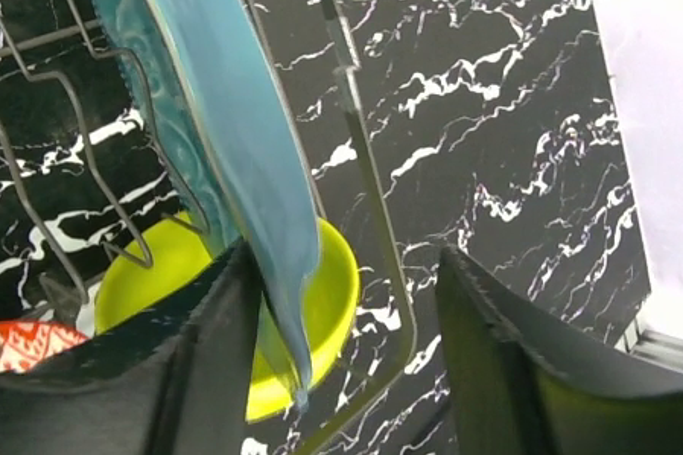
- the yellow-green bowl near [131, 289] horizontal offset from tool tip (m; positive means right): -0.097
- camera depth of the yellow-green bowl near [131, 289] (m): 0.261
